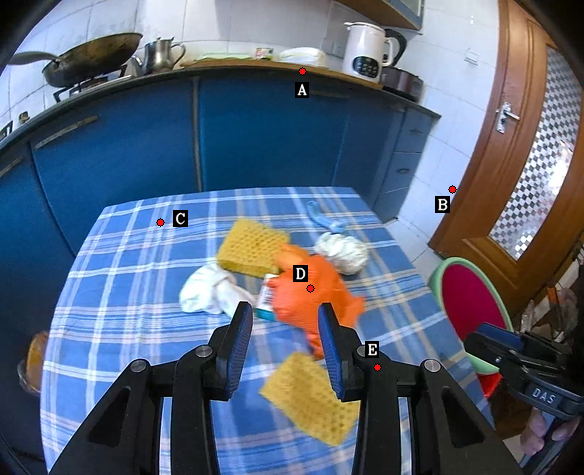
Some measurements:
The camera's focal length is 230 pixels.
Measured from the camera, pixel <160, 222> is 0.331 meters away.
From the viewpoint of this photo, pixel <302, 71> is 0.419 meters away.
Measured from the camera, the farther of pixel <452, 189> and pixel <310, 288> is pixel <452, 189>.
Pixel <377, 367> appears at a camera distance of 0.067 meters.
